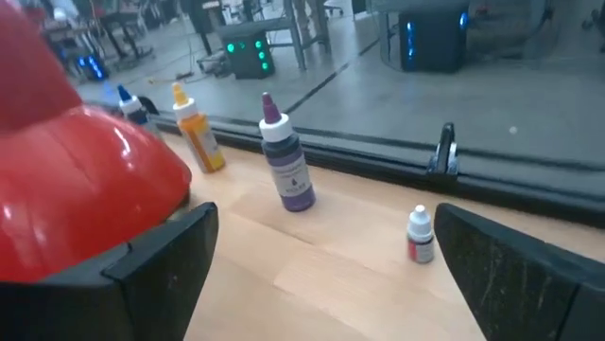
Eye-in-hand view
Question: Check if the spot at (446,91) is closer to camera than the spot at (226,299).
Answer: no

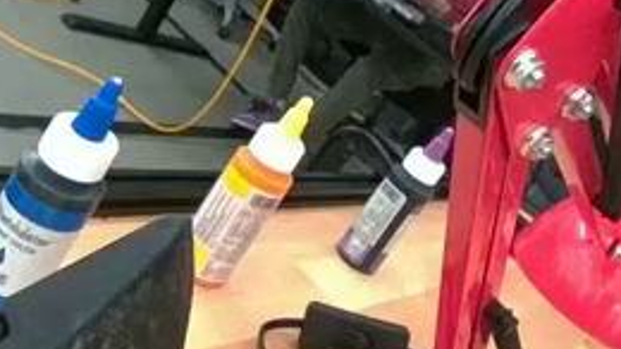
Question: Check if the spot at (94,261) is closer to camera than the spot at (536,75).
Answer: yes

